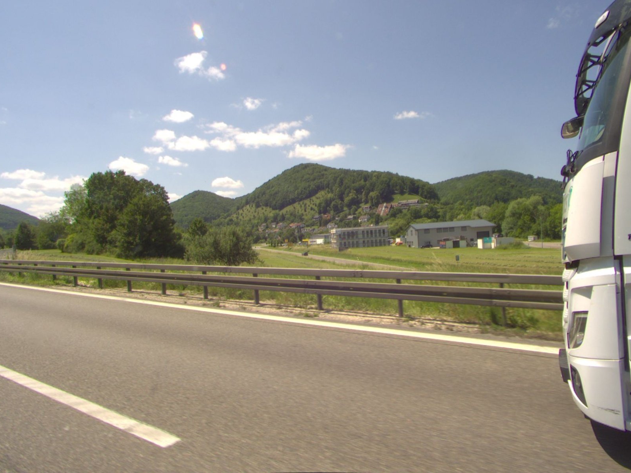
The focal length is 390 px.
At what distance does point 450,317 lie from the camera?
320 inches

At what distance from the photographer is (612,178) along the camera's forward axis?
8.95 feet

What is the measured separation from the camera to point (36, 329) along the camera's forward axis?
7324 millimetres

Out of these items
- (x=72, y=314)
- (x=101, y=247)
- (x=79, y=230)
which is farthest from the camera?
(x=79, y=230)

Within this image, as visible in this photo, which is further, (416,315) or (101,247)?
(101,247)

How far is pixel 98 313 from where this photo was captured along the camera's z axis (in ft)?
29.5

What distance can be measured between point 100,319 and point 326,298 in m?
5.26

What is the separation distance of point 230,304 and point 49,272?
36.5 feet

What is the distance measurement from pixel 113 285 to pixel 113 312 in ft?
22.2

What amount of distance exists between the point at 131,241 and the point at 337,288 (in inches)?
2333

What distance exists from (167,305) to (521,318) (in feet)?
27.2

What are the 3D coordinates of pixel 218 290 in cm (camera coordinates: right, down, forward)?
(-305, 164, 1215)

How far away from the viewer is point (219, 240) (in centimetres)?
5703

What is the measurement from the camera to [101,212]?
236 feet

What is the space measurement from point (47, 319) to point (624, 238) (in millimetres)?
9865

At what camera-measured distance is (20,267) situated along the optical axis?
61.4 ft

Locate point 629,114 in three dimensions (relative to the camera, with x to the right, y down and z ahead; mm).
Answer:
(2208, -821, 2746)

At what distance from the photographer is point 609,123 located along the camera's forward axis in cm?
458

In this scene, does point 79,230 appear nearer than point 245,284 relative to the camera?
No

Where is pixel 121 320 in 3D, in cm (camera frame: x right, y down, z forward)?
(-413, 172, 820)

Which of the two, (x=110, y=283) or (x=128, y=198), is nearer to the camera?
(x=110, y=283)

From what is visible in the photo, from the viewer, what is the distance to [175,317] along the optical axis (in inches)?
332

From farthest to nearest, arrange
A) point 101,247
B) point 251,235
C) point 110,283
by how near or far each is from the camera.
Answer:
point 101,247, point 251,235, point 110,283
